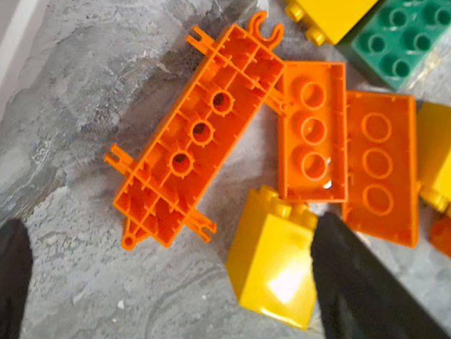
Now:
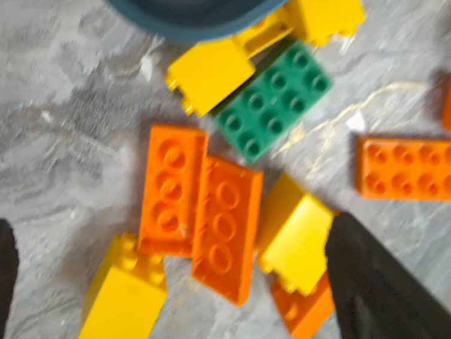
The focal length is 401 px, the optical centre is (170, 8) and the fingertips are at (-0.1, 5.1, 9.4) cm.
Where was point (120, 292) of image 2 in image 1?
[283, 244]
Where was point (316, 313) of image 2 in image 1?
out of view
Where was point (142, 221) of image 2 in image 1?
[283, 169]
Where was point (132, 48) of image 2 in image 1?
out of view
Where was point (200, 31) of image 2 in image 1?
out of view
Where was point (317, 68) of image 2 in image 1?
out of view
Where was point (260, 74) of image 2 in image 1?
out of view
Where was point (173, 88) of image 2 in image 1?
[298, 19]
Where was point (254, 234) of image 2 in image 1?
[416, 165]
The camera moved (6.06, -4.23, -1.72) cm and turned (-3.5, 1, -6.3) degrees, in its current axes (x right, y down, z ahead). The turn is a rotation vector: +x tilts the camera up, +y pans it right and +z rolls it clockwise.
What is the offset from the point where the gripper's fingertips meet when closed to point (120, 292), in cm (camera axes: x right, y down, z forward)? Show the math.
Match in image 1: (283, 244)
Lens distortion: small
With the camera's turn undone = (283, 244) rotated by (3.5, -1, 6.3) degrees = (248, 221)
Parallax in x = 248 - 120 = 128 px
Pixels from centre = 248 - 170 = 78 px
Depth = (focal length · move right - pixels from centre · move ahead) / parallax = (401 · 6.06 - 78 · (-1.72)) / 128 = (2430.06 - (-134.16)) / 128 = 2564.22 / 128 = 20.0 cm
Right of the camera ≈ -2.5 cm
Down from the camera ≈ 13.2 cm
From the fingertips = (right, down, depth) - fingertips = (-2.5, 13.2, 20.0) - (-0.1, 5.1, 9.4) = (-2.4, 8.1, 10.6) cm
Between the fingers? no
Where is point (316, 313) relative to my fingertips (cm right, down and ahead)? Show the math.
Match in image 1: out of view, so can't triangulate
Estimated depth ≈ 21.0 cm
Right of the camera ≈ 7.7 cm
Down from the camera ≈ 14.9 cm
From the fingertips = (right, down, depth) - fingertips = (7.7, 14.9, 21.0) - (-0.1, 5.1, 9.4) = (7.8, 9.8, 11.6) cm
Between the fingers? no
